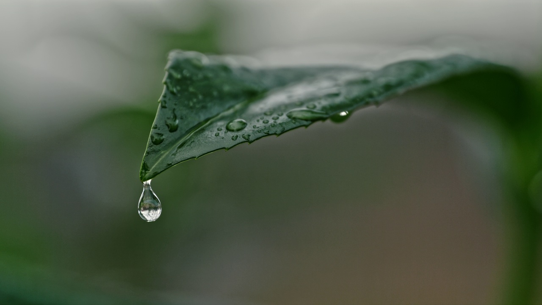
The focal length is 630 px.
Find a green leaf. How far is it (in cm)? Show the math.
Position in the image: (270, 99)
Edges: (153, 123), (503, 67)
Span in the image = sqrt((503 - 153)^2 + (123 - 67)^2) = 354 px
True span: about 6.2 cm
Depth = focal length * true span / span in the image = 630 * 6.2 / 354 = 11.0 cm
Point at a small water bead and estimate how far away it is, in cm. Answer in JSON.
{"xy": [149, 204], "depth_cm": 11.6}
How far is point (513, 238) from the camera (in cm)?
14.6
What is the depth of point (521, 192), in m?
0.147
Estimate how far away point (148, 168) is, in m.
0.094
